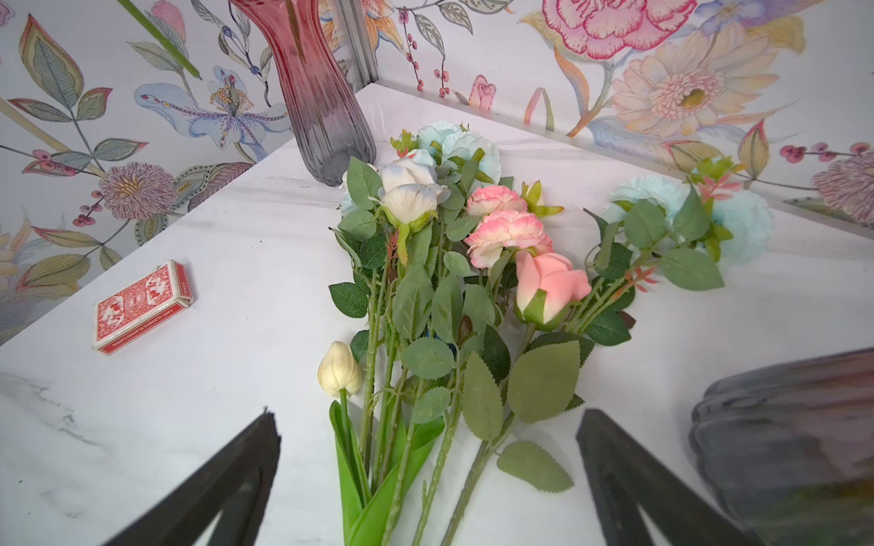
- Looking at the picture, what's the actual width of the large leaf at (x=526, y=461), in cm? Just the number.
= 2.5
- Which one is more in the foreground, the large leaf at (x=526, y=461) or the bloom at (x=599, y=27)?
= large leaf
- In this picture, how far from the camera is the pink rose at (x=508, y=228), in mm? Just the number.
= 261
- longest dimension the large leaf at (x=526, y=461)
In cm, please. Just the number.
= 5.3
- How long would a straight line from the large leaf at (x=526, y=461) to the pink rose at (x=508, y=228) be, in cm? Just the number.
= 16.5
